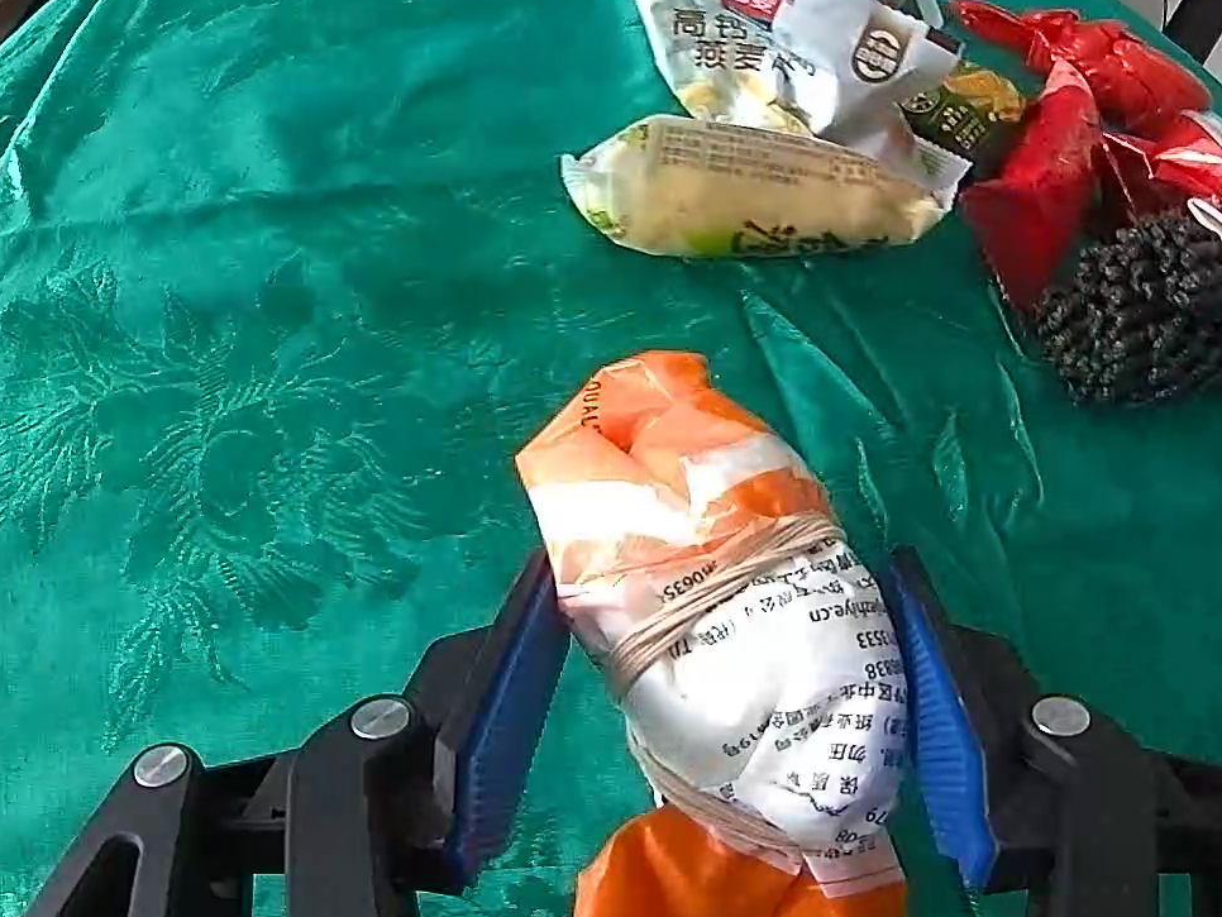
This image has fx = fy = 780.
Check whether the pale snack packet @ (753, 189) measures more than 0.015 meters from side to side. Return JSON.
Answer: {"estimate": true}
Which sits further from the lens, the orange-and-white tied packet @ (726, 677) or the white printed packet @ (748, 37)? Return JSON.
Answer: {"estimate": "white printed packet"}
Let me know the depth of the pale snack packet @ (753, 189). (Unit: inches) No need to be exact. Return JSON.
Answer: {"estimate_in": 7}
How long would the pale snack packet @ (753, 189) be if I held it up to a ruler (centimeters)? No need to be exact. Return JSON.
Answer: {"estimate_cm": 9}
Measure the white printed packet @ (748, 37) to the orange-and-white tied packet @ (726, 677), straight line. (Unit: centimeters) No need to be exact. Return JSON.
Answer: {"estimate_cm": 16}
